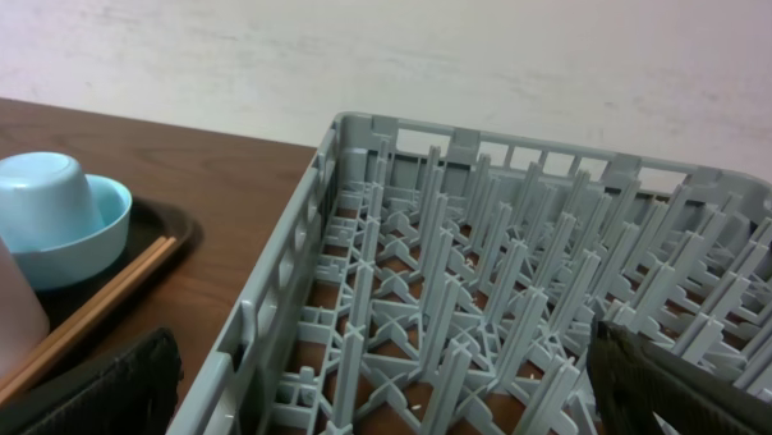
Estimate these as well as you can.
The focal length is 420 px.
Between the bowl @ column 55, row 266 and the image centre, which has the larger pixel x-coordinate, the object or the centre?
A) the centre
B) the object
Answer: A)
Suppose the bowl @ column 55, row 266 gets nudged to the right in the picture; would it end up more centred?
A) yes
B) no
Answer: A)
